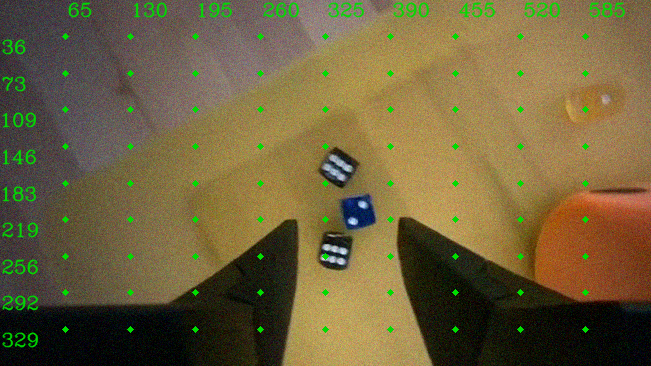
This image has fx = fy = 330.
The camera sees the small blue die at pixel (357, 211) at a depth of fifteen centimetres.
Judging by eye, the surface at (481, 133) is fifteen centimetres from the camera.
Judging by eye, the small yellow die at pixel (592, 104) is thirteen centimetres from the camera.
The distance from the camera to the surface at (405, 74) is fifteen centimetres.
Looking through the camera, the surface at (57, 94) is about seventeen centimetres away.
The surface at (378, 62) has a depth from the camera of fifteen centimetres.
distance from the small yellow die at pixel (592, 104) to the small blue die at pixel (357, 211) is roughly eleven centimetres
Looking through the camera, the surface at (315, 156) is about sixteen centimetres away.
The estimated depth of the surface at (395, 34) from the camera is fifteen centimetres.
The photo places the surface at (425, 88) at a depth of fifteen centimetres.
